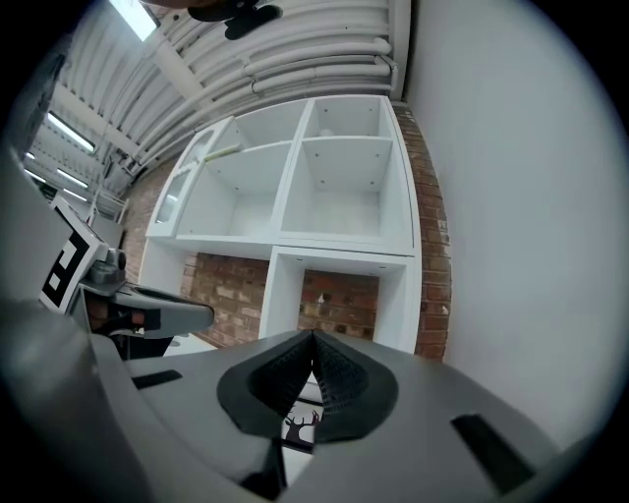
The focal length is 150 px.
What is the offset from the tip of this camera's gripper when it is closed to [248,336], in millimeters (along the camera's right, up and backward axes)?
(-279, -302, -456)

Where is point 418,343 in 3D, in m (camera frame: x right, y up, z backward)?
(0.383, -0.331, -0.436)

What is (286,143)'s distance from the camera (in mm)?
402

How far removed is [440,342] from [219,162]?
107.3 centimetres

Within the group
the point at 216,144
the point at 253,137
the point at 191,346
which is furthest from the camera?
the point at 253,137

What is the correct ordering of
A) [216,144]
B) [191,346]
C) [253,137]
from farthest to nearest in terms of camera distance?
[253,137] → [191,346] → [216,144]

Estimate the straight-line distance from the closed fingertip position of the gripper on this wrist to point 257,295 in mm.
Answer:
556

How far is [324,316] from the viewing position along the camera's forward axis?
1.709 feet

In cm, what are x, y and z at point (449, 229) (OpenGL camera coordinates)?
(57.3, 10.5, -49.9)

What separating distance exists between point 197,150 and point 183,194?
0.31 m

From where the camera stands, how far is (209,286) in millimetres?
657

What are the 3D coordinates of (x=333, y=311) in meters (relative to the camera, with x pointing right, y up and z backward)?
(0.069, -0.211, -0.519)

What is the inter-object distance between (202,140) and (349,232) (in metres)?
0.80

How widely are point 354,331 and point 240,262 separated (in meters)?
0.56

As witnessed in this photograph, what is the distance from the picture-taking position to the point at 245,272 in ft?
2.07

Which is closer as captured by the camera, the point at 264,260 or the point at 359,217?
the point at 359,217

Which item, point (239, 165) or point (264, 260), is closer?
point (239, 165)

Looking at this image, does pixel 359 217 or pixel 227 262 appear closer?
pixel 359 217

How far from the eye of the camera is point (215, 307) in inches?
24.58

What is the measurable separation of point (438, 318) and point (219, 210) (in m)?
0.95

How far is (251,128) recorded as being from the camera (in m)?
0.60

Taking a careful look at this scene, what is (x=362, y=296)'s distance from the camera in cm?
51.3

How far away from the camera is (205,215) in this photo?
0.46 m

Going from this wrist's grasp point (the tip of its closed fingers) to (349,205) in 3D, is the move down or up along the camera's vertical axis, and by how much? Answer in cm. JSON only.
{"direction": "up", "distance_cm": 23.2}

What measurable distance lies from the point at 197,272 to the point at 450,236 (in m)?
1.25

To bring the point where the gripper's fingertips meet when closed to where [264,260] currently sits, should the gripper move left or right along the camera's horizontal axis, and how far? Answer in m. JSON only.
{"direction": "left", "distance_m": 0.207}

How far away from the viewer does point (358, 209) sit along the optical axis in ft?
1.70
